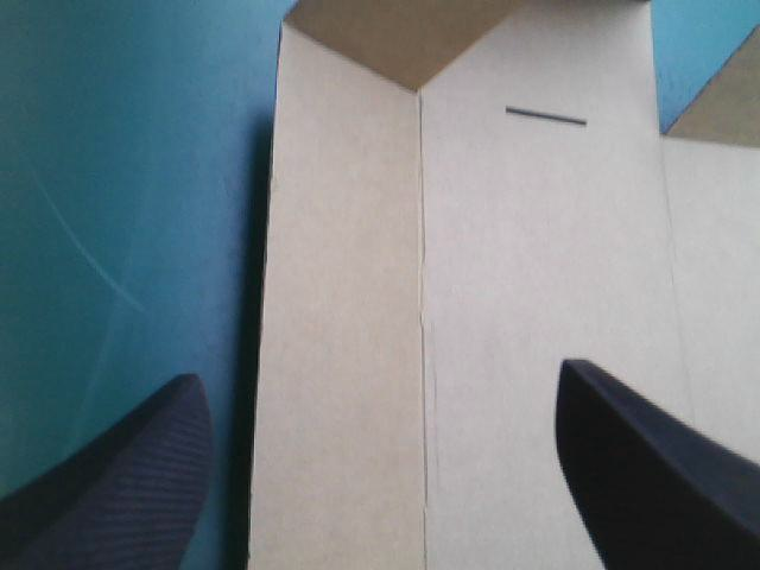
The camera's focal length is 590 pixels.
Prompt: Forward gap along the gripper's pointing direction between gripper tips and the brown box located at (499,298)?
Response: 20.4 centimetres

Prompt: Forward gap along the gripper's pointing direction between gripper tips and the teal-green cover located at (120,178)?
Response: 17.6 centimetres

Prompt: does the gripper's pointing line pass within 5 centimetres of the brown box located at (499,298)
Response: no

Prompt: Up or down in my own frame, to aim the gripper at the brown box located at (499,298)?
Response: down

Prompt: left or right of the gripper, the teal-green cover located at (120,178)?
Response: left

